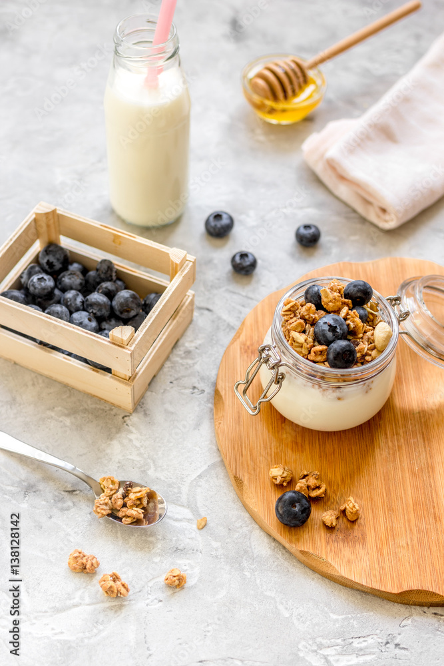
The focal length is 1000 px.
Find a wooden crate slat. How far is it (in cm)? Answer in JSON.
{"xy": [116, 242], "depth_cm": 59.8}
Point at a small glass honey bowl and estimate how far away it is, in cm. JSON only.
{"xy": [284, 106], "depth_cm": 72.5}
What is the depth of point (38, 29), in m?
0.777
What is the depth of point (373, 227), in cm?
68.9
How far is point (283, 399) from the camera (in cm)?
55.0
